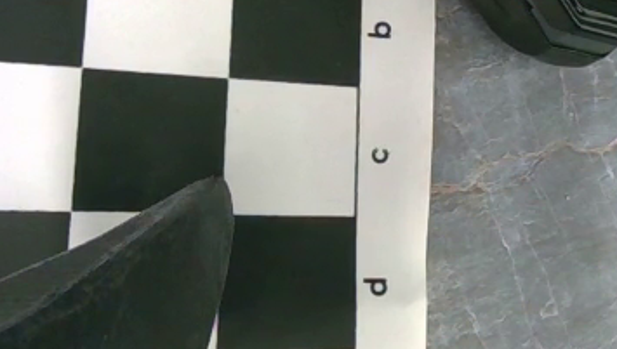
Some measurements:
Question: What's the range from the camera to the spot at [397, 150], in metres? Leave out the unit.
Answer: 0.220

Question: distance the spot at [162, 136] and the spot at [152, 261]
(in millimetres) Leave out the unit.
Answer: 96

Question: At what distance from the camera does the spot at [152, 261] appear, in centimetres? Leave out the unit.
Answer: 11.7

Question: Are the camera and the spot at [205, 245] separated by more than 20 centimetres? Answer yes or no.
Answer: No.

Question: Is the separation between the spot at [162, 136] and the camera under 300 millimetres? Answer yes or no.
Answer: Yes.

